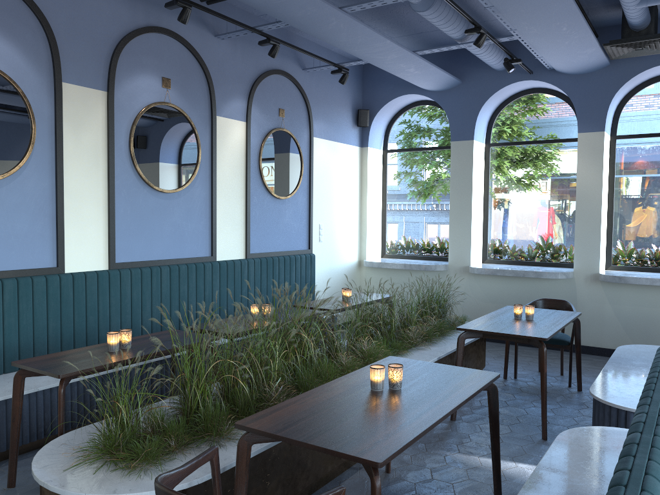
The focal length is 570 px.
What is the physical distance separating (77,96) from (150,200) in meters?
1.10

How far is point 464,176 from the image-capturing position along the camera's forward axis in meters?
7.72

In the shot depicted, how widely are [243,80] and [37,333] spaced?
343cm

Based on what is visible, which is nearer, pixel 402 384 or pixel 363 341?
pixel 402 384

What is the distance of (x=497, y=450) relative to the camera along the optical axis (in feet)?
10.6

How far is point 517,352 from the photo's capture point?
19.2ft

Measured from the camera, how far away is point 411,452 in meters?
3.97

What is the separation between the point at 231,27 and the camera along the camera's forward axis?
615cm

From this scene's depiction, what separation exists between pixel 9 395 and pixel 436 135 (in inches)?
257

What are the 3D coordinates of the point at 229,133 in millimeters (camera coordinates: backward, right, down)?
(-6183, -1084, -1238)

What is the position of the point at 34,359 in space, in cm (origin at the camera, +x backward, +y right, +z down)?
(-343, -177, 67)

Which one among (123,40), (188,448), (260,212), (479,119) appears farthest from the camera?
(479,119)

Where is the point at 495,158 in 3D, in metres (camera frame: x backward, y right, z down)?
(-7.98, 2.31, -1.25)

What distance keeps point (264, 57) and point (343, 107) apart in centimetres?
176

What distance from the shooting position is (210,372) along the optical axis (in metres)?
3.12

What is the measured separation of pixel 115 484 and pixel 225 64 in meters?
4.69

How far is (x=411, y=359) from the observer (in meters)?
3.51

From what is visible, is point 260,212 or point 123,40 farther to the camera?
point 260,212

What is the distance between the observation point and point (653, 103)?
22.7ft

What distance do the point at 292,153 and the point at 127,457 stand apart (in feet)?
16.4

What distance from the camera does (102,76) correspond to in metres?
4.86

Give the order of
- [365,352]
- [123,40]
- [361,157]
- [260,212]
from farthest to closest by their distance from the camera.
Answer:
[361,157] → [260,212] → [123,40] → [365,352]

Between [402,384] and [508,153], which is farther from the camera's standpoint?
[508,153]
